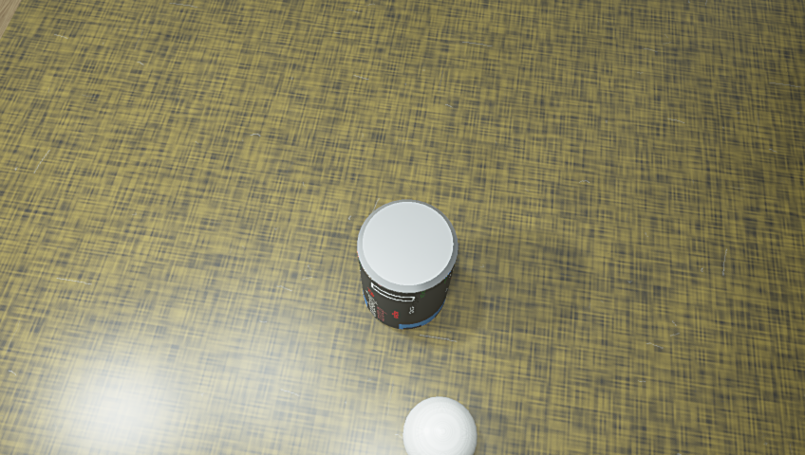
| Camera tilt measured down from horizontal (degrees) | 66 deg |
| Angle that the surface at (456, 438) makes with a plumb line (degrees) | 67 deg |
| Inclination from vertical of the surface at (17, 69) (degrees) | 90 deg |
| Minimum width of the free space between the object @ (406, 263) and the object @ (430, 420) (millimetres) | 63 millimetres |
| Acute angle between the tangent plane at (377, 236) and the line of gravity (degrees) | 90 deg |
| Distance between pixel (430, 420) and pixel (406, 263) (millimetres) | 118 millimetres |
